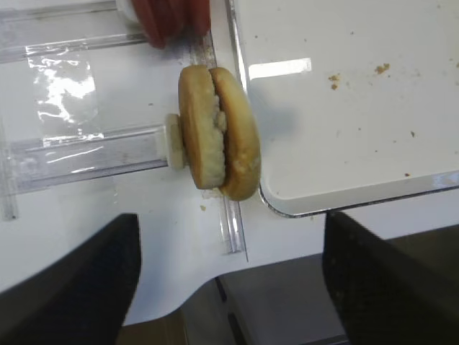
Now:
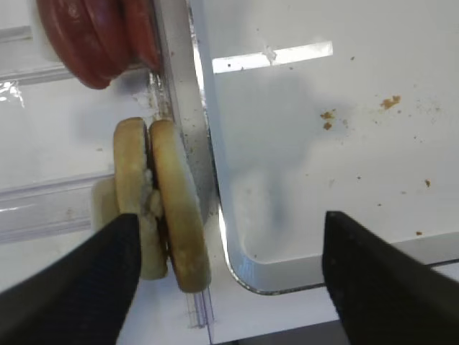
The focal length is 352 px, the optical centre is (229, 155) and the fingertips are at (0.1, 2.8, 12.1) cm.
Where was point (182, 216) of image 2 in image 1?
[245, 127]
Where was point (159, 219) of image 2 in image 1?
[224, 132]
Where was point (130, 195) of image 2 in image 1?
[205, 111]
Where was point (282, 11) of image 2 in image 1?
out of view
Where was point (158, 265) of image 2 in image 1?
[222, 169]
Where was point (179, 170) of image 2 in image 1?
[242, 94]
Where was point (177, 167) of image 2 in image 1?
[240, 92]
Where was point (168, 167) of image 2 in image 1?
[233, 92]
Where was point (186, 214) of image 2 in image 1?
[248, 124]
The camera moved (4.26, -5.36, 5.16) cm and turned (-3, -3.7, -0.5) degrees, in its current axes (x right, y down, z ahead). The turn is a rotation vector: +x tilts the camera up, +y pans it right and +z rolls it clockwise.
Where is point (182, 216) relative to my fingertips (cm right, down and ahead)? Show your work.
Same point in image 1: (245, 127)
Lens distortion: small
Corrected for the turn = (245, 127) rotated by (3, 3.7, 0.5) degrees = (268, 108)
Disparity in y = 108 − 216 = -108 px
Pixels from centre = 108 − 155 = -47 px
Depth = (focal length × move down − pixels from centre × move ahead) / disparity = (352 × (-5.36) − (-47) × 5.16) / (-108) = (-1886.72 − (-242.52)) / (-108) = -1644.2 / (-108) = 15.2 cm
Right of the camera = (x − centre x) × depth / focal length = (182 − 229) × 15.2 / 352 = -2.0 cm
Down from the camera = (y − centre y) × depth / focal length = (216 − 155) × 15.2 / 352 = 2.6 cm
Offset = (right, down, depth) − fingertips = (-2.0, 2.6, 15.2) − (0.1, 2.8, 12.1) = (-2.1, -0.2, 3.1) cm
If I closed now, would that point be between the fingertips? no
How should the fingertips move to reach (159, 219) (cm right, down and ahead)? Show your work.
Same point in image 1: (224, 132)
Lens distortion: small
Corrected for the turn = (224, 132) rotated by (3, 3.7, 0.5) degrees = (247, 113)
Disparity in y = 113 − 219 = -106 px
Pixels from centre = 113 − 155 = -42 px
Depth = (focal length × move down − pixels from centre × move ahead) / disparity = (352 × (-5.36) − (-42) × 5.16) / (-106) = (-1886.72 − (-216.72)) / (-106) = -1670 / (-106) = 15.8 cm
Right of the camera = (x − centre x) × depth / focal length = (159 − 229) × 15.8 / 352 = -3.1 cm
Down from the camera = (y − centre y) × depth / focal length = (219 − 155) × 15.8 / 352 = 2.9 cm
Offset = (right, down, depth) − fingertips = (-3.1, 2.9, 15.8) − (0.1, 2.8, 12.1) = (-3.2, 0.1, 3.7) cm
If I closed now, would that point be between the fingertips? no
